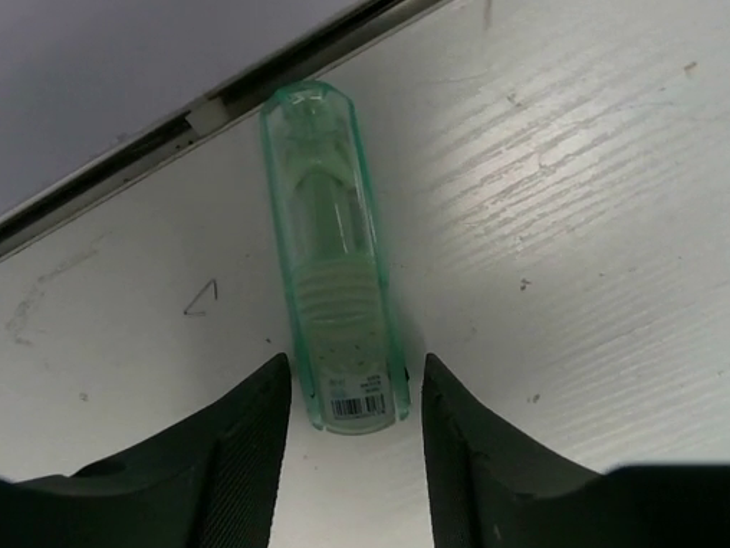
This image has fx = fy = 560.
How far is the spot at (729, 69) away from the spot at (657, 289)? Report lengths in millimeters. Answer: Roughly 52 millimetres
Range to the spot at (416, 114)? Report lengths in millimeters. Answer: Roughly 125 millimetres
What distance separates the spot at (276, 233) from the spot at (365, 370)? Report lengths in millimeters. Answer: Roughly 39 millimetres
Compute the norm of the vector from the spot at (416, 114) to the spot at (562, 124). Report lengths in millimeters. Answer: Roughly 33 millimetres
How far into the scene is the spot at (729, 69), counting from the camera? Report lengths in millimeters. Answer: Roughly 121 millimetres
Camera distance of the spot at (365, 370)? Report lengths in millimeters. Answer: Roughly 134 millimetres
